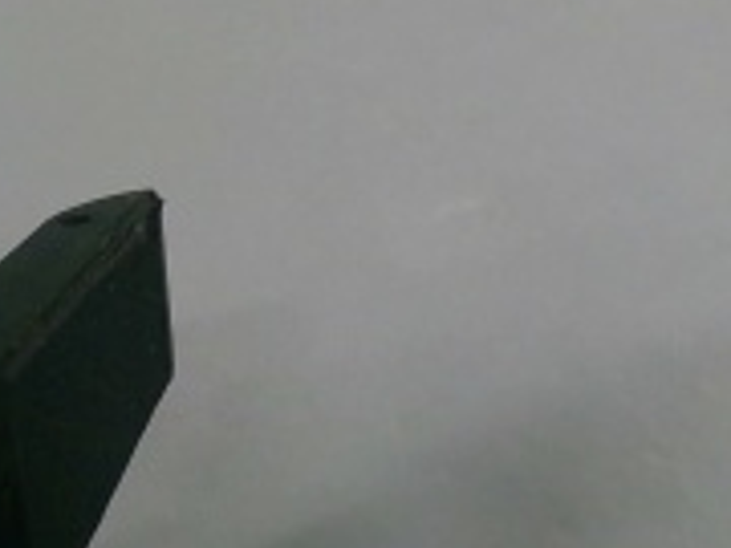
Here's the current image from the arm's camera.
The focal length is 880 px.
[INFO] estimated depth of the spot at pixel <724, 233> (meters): 0.16
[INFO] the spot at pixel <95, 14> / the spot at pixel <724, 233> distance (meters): 0.14
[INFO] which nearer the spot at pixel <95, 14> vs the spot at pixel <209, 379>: spot at pixel <209, 379>
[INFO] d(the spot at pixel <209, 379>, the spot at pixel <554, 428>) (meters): 0.05
